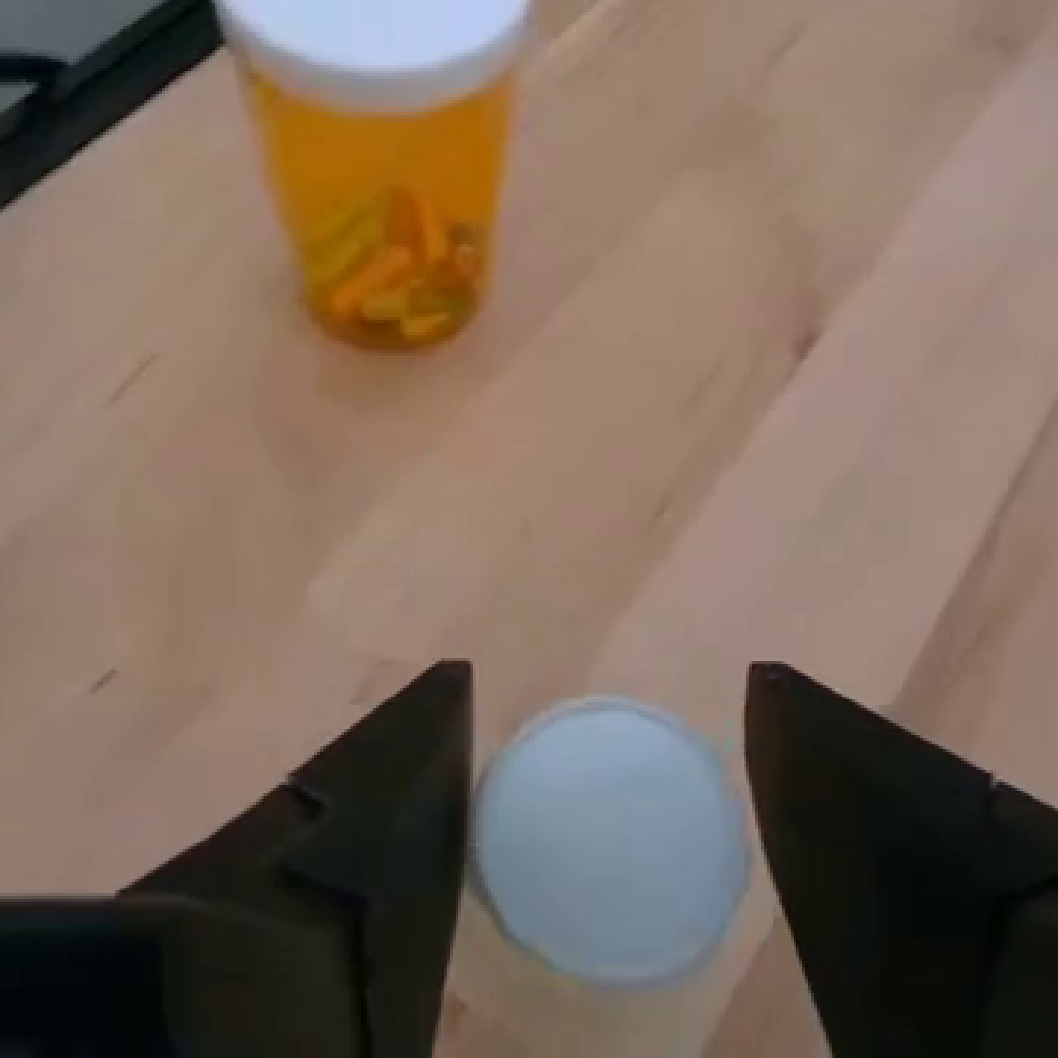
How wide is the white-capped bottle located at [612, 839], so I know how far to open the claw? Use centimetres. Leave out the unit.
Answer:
2.5
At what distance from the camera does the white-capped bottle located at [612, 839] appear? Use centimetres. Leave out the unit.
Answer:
8.8
